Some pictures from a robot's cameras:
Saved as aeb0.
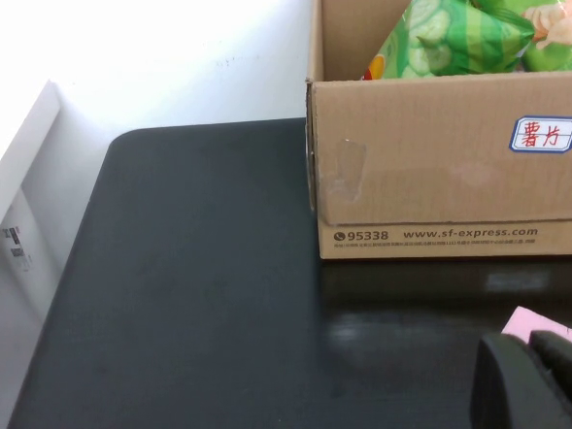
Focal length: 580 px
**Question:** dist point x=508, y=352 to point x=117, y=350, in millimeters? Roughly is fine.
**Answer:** 350 millimetres

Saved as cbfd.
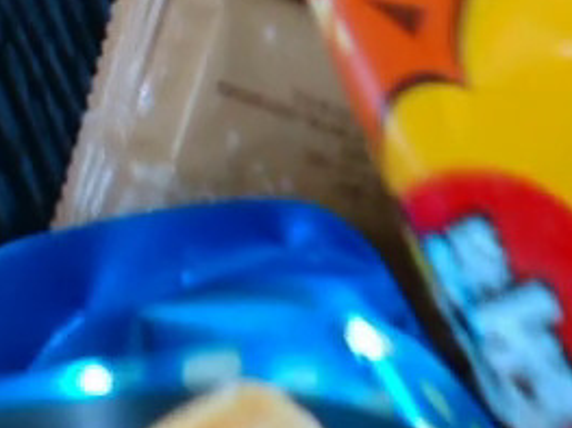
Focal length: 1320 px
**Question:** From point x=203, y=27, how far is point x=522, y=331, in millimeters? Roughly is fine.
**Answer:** 95 millimetres

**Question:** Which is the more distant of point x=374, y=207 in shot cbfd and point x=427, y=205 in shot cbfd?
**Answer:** point x=374, y=207 in shot cbfd

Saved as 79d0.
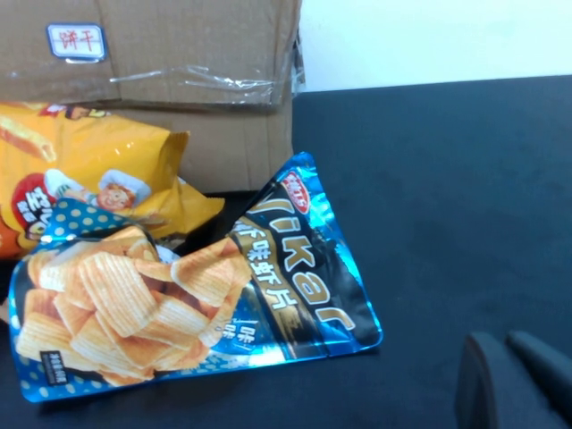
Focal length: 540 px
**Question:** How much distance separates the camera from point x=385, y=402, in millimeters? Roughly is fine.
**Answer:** 347 millimetres

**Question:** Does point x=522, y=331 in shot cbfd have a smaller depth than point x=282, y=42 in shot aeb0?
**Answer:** yes

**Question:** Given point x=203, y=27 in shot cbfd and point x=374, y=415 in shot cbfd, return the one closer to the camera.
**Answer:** point x=374, y=415 in shot cbfd

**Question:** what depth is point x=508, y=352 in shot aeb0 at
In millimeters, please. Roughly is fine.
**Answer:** 98 millimetres

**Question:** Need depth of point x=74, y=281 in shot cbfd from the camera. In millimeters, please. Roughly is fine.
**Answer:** 180 millimetres

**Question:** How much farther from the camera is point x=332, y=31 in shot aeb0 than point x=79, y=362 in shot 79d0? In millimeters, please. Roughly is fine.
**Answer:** 268 millimetres

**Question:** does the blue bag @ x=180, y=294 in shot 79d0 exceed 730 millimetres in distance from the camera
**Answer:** no

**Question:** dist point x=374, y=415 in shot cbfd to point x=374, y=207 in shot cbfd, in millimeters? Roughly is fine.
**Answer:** 65 millimetres

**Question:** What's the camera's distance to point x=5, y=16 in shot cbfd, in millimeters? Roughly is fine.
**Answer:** 206 millimetres

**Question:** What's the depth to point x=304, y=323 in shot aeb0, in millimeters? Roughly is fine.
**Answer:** 409 millimetres

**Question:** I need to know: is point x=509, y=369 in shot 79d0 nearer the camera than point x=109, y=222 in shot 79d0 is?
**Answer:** yes

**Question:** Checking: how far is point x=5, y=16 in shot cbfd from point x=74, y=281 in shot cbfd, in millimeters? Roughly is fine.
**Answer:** 49 millimetres

